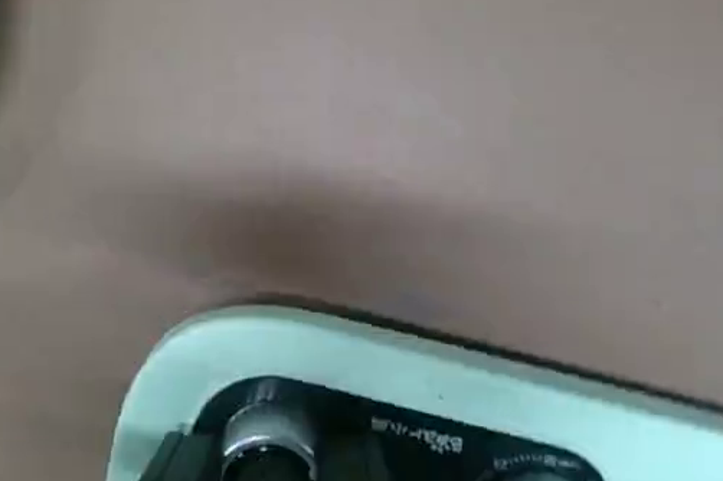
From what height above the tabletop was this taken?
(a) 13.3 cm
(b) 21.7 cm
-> b
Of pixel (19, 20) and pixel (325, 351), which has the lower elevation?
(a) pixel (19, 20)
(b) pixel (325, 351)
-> a
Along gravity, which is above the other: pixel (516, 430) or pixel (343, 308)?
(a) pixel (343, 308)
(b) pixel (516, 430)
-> b
